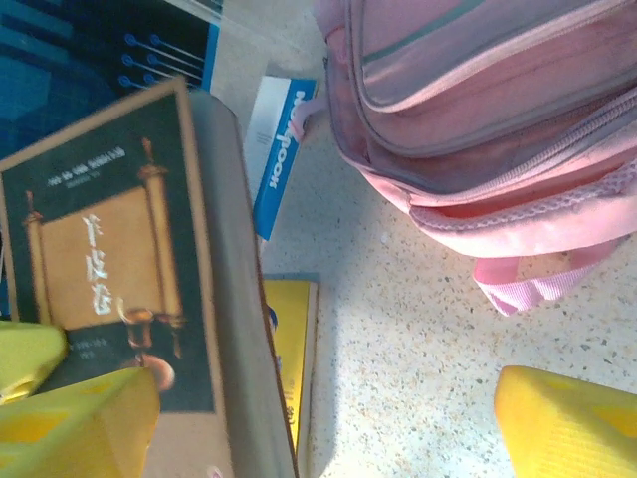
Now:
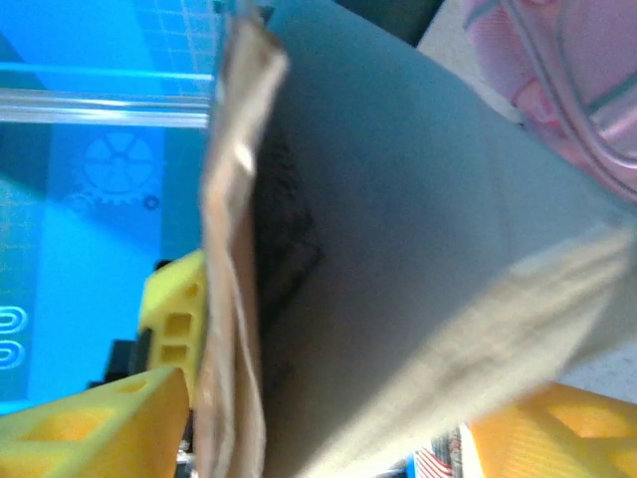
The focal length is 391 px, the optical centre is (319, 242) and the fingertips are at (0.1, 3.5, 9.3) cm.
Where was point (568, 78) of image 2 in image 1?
[360, 31]
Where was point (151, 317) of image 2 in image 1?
out of view
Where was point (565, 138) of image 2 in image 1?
[348, 80]
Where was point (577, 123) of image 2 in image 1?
[356, 70]
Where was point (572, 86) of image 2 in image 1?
[360, 39]
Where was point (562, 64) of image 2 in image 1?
[360, 20]
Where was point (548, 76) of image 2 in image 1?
[351, 26]
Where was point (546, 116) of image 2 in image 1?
[342, 59]
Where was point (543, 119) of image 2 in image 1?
[340, 60]
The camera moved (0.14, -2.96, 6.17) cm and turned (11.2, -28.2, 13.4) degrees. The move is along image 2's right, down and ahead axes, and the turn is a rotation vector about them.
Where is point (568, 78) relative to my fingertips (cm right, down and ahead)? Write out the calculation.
Same point in image 1: (360, 31)
Lens distortion: small
Corrected for the turn = (360, 31) rotated by (-11.2, 28.2, -13.4) degrees = (518, 71)
Shift in x = 518 - 568 = -50 px
Pixels from centre = 518 - 319 = 199 px
Depth = (focal length · move right - pixels from centre · move ahead) / shift = (391 · 0.14 - 199 · 6.17) / (-50) = (54.74 - 1227.83) / (-50) = -1173.09 / (-50) = 23.5 cm
Right of the camera ≈ 15.1 cm
Down from the camera ≈ -10.1 cm
Offset = (right, down, depth) - fingertips = (15.1, -10.1, 23.5) - (0.1, 3.5, 9.3) = (15.0, -13.6, 14.2) cm
Is that point where the fingertips would close? no
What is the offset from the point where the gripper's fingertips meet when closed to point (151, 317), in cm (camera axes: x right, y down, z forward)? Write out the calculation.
Same point in image 1: out of view, so can't triangulate
Estimated depth ≈ 14.9 cm
Right of the camera = (x - centre x) · depth / focal length = (151 - 319) · 14.9 / 391 = -6.4 cm
Down from the camera = (y - centre y) · depth / focal length = (317 - 242) · 14.9 / 391 = 2.9 cm
Offset = (right, down, depth) - fingertips = (-6.4, 2.9, 14.9) - (0.1, 3.5, 9.3) = (-6.5, -0.6, 5.6) cm
Is that point where the fingertips would close? no
